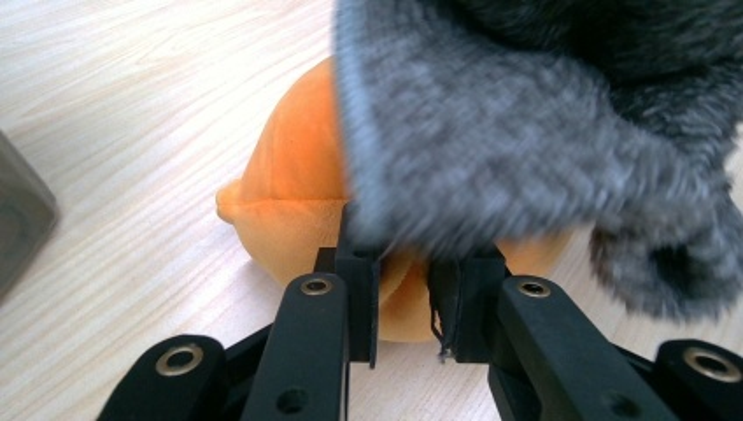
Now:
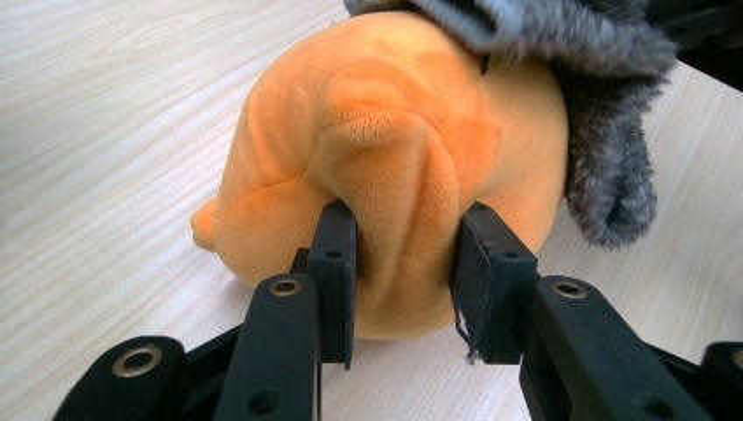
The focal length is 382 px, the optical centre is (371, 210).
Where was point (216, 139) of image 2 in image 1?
[248, 135]
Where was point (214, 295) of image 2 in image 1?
[251, 274]
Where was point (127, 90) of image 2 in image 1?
[167, 92]
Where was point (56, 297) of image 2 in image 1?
[115, 275]
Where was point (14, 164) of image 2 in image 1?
[74, 160]
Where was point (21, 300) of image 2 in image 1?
[87, 278]
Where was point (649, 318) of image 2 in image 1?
hidden
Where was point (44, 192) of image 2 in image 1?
[100, 184]
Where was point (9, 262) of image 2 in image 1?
[75, 245]
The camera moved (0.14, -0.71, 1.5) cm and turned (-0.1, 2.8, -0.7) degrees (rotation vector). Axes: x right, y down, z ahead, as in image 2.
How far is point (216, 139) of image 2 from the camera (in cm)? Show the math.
Match in image 1: (248, 135)
Lens distortion: small
Without the rotation = (248, 135) rotated by (0.1, -2.8, 0.7) degrees = (228, 131)
Shift in x = 228 − 216 = 12 px
Pixels from centre = 228 − 371 = -143 px
Depth = (focal length × move right − pixels from centre × move ahead) / shift = (382 × 0.14 − (-143) × 1.5) / 12 = (53.48 − (-214.5)) / 12 = 267.98 / 12 = 22.3 cm
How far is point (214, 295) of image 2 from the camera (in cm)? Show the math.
Match in image 1: (251, 274)
Lens distortion: small
Without the rotation = (251, 274) rotated by (0.1, -2.8, 0.7) degrees = (229, 273)
Shift in y = 273 − 295 = -22 px
Pixels from centre = 273 − 210 = 63 px
Depth = (focal length × move down − pixels from centre × move ahead) / shift = (382 × (-0.71) − 63 × 1.5) / (-22) = (-271.22 − 94.5) / (-22) = -365.72 / (-22) = 16.6 cm
